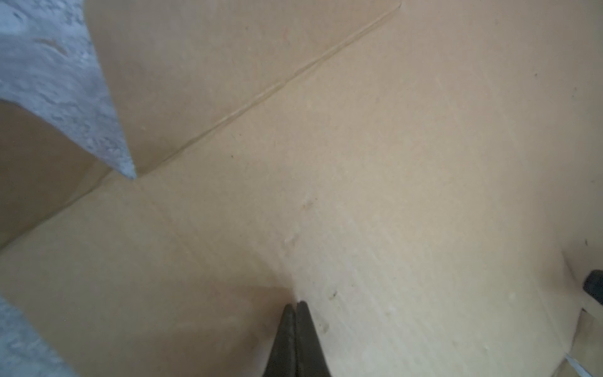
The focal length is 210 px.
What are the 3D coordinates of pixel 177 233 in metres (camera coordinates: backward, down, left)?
(-0.088, 0.015, 0.049)

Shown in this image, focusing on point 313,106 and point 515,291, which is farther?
point 515,291

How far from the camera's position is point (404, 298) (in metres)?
0.121

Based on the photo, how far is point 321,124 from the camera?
0.357ft

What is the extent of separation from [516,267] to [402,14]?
18.1cm

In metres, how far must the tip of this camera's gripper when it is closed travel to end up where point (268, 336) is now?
0.016

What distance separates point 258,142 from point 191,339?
0.084 m

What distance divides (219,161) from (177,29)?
55 mm

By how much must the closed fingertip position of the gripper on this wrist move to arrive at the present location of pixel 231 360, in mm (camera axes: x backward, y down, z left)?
(1, 17, 27)

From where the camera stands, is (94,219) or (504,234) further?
(504,234)

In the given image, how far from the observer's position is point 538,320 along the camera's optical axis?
16.0 cm

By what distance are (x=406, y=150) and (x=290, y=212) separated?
0.079m

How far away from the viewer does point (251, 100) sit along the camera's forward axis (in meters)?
0.098

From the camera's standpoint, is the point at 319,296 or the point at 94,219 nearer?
the point at 94,219

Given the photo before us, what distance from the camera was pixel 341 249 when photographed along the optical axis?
0.362 ft

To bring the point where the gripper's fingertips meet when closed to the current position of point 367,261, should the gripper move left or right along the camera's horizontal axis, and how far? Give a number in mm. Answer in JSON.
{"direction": "right", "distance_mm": 40}

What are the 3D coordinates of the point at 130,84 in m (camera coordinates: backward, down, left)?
(-0.084, -0.041, 0.065)

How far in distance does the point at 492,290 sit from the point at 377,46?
16.7 centimetres

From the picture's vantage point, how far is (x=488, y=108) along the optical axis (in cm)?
14.9

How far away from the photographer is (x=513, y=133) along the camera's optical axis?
157 millimetres

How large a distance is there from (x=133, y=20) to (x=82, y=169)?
0.193 ft

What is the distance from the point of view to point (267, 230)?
9.9cm

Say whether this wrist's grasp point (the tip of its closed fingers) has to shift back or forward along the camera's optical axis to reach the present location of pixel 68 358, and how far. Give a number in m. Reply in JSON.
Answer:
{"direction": "back", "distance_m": 0.018}

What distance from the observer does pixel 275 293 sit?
9.9 cm

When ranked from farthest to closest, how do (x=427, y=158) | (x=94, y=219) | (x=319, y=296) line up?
1. (x=427, y=158)
2. (x=319, y=296)
3. (x=94, y=219)

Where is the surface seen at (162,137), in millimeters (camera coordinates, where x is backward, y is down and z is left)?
(-87, -22, 55)

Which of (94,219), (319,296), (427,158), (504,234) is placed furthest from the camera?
(504,234)
